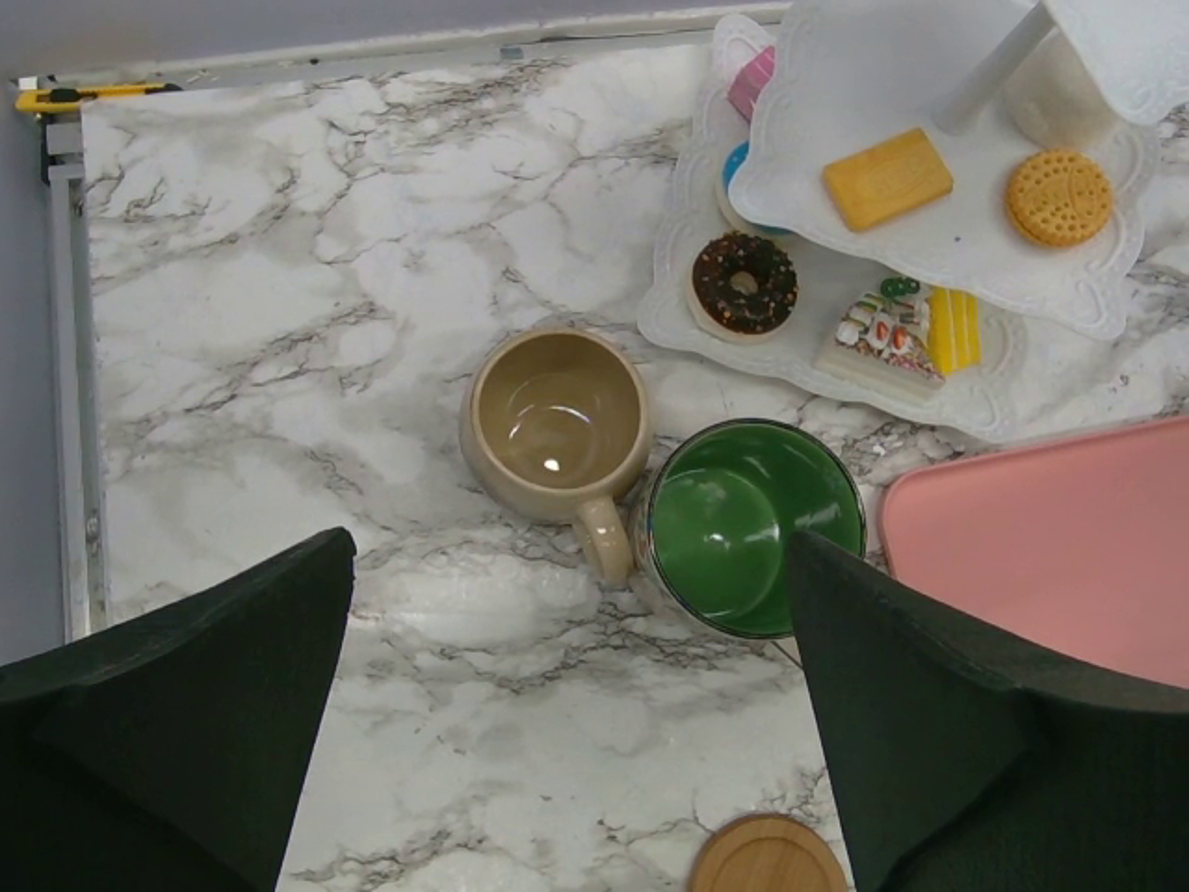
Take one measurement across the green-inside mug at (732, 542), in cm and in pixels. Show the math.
Actual size ≈ 10.5 cm
Opposite edges: (672, 609), (822, 443)
Size in pixels = sqrt((822 - 672)^2 + (609 - 443)^2) = 224 px
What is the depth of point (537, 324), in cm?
45.6
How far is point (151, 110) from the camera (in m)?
0.460
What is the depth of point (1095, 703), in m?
0.061
